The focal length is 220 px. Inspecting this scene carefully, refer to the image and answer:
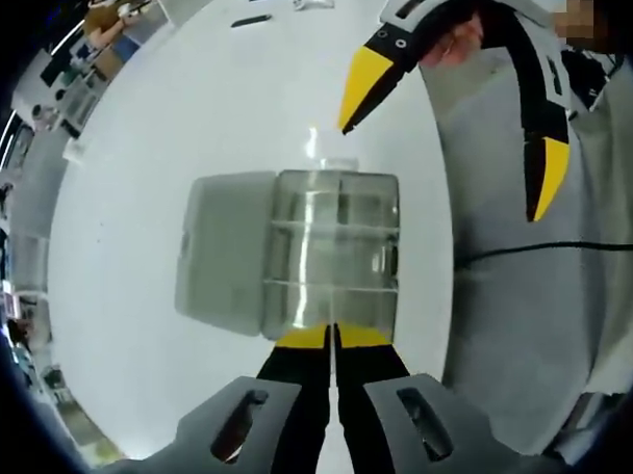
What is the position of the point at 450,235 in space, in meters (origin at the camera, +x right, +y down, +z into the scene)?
(0.156, -0.001, 0.226)

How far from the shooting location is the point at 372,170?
248 mm

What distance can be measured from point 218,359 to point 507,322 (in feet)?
1.12

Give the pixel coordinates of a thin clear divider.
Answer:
(340, 164)

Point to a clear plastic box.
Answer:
(333, 245)

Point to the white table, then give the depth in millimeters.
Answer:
(194, 122), 296 millimeters

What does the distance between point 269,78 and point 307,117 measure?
0.13 metres

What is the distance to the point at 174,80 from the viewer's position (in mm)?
342

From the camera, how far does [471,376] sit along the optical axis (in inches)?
6.97

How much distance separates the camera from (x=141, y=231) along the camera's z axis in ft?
0.88

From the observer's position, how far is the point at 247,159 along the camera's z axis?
268mm

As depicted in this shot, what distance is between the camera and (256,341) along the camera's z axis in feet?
0.74

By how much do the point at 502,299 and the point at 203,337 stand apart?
35.6 cm

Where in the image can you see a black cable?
[527, 248]

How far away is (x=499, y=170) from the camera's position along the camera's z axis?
180 mm

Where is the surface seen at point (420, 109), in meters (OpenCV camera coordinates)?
(0.151, -0.188, 0.261)

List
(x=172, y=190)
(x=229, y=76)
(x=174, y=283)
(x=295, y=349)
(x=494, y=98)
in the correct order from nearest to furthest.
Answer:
1. (x=295, y=349)
2. (x=494, y=98)
3. (x=174, y=283)
4. (x=172, y=190)
5. (x=229, y=76)

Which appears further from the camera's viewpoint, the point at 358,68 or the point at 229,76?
the point at 229,76

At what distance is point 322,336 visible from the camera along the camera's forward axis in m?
0.10

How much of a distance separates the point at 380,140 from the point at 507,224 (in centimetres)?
18.7
